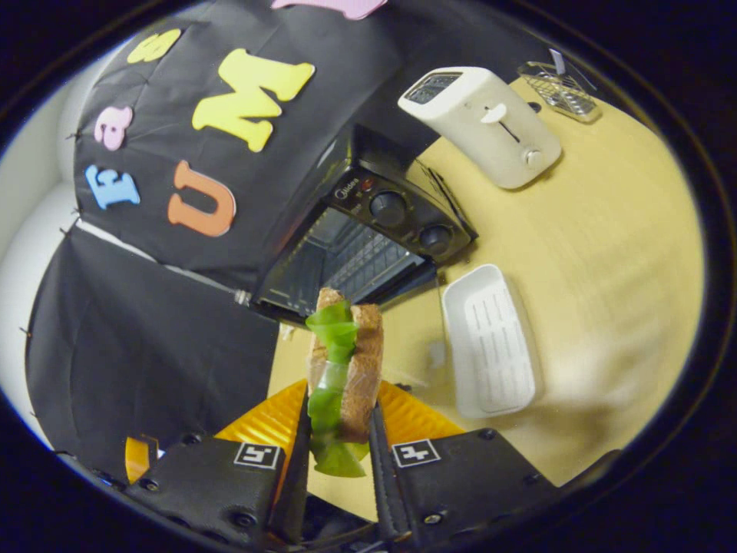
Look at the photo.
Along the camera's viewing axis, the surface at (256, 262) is 36 inches out.
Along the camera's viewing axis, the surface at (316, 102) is 18 inches out.
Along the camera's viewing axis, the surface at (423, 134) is 21 inches out.
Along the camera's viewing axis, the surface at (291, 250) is 11 inches out.
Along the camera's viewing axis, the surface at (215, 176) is 24 inches out.
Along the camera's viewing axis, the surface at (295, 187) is 27 inches out.
